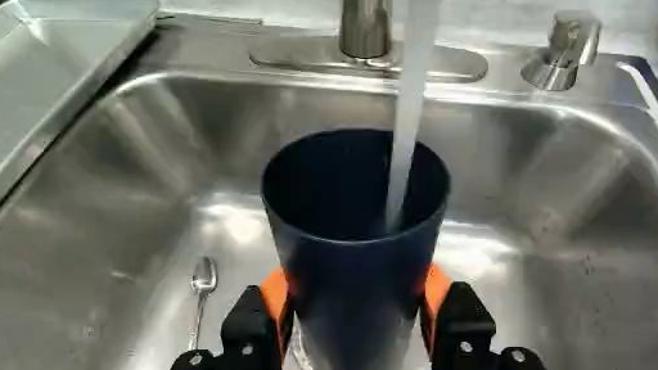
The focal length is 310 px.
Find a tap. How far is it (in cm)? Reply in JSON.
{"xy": [551, 68], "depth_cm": 30.3}
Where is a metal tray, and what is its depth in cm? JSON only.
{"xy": [28, 64], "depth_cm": 34.8}
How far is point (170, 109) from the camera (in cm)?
35.9
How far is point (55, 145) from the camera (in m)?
0.270
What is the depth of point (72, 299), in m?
0.307
